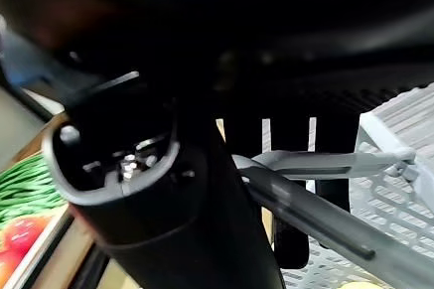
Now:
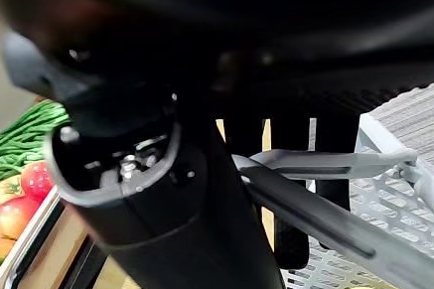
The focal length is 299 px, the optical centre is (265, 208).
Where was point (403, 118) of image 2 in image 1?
hidden
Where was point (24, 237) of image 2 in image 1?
out of view
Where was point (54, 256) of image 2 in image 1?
out of view
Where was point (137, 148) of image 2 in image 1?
on the gripper
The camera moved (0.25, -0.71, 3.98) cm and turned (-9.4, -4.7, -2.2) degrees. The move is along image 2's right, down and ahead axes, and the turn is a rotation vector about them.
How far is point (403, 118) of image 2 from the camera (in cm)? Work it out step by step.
Same point in image 1: hidden, so can't triangulate
Estimated depth ≈ 93.8 cm
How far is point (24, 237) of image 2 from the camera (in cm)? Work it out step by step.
Same point in image 1: out of view, so can't triangulate
Estimated depth ≈ 35.8 cm
